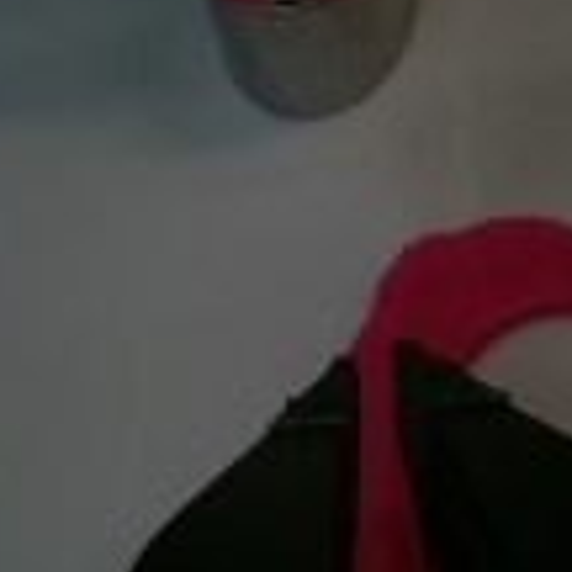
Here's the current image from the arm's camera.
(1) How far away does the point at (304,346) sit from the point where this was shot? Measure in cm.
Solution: approx. 20.4 centimetres
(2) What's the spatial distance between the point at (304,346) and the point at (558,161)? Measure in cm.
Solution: approx. 7.4 centimetres
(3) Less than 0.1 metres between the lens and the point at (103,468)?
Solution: no
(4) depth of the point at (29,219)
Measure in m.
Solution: approx. 0.234 metres
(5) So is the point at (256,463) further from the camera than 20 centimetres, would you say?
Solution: no
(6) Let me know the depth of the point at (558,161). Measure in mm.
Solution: approx. 205 millimetres
